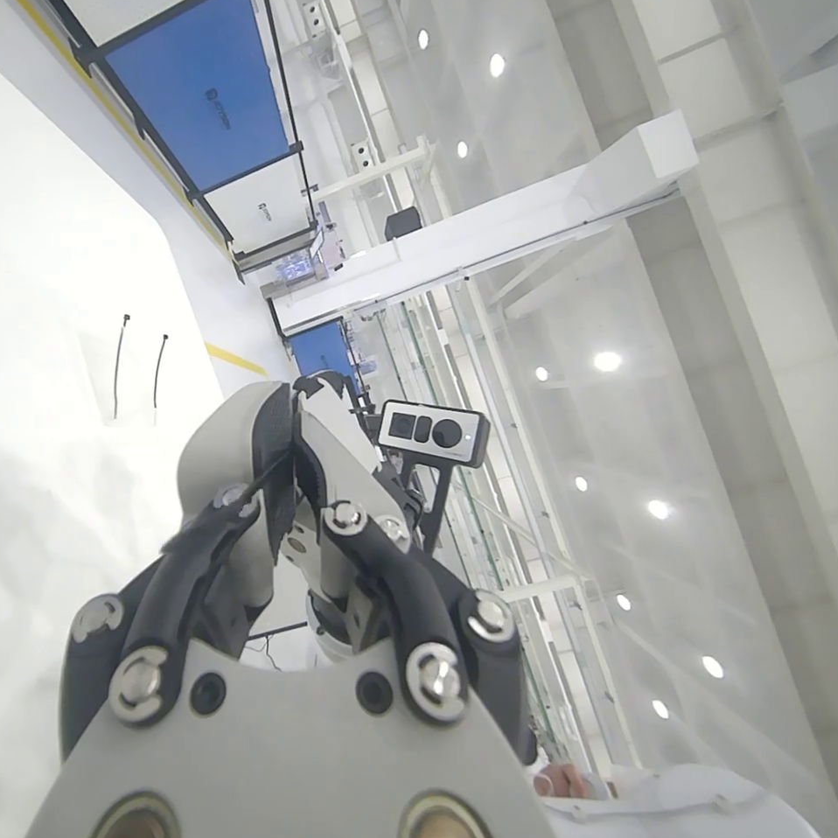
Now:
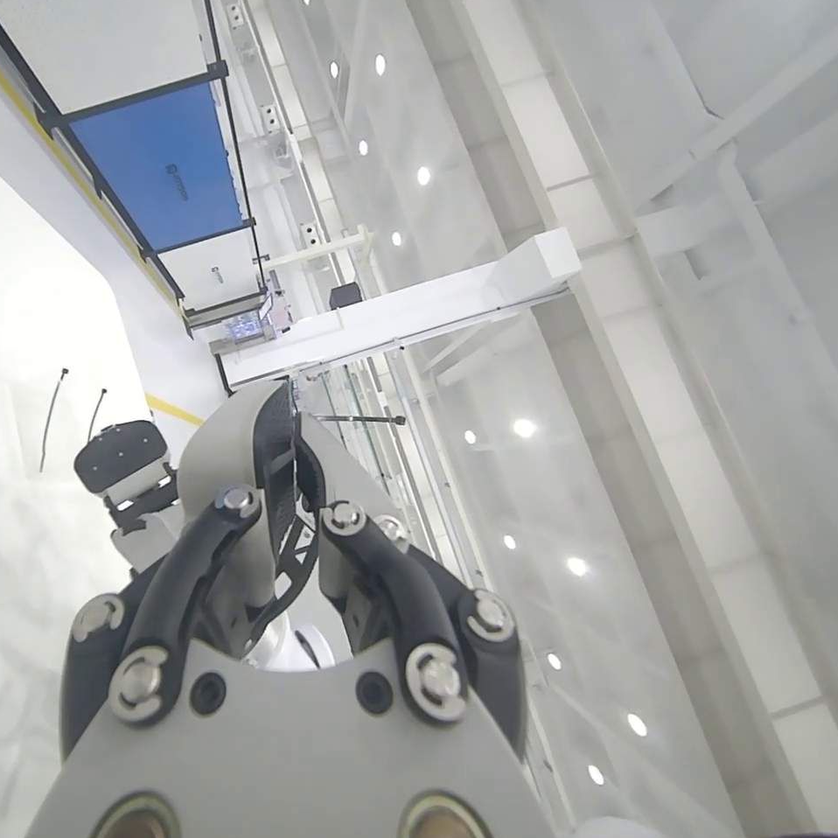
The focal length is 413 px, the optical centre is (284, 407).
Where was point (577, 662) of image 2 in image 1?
[650, 604]
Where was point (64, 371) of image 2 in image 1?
[126, 317]
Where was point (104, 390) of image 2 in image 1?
[165, 336]
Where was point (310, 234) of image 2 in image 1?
[363, 155]
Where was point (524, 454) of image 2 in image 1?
[605, 390]
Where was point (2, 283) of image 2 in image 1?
[57, 229]
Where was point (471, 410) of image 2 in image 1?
[545, 344]
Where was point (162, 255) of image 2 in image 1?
[208, 196]
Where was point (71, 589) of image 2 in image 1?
[153, 532]
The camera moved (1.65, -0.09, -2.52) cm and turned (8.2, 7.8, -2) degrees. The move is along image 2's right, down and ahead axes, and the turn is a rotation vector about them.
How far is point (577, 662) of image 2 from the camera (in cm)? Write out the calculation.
In image 1: (650, 604)
Lens distortion: too large to triangulate
Depth by eye ≈ 348.5 cm
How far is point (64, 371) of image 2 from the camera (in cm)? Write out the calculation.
In image 1: (126, 317)
Lens distortion: small
Corrected for the turn = (126, 317) rotated by (-8.2, -7.8, 2) degrees = (64, 367)
Parallax in y = 367 - 371 = -4 px, too small to triangulate
Depth by eye ≈ 49.1 cm
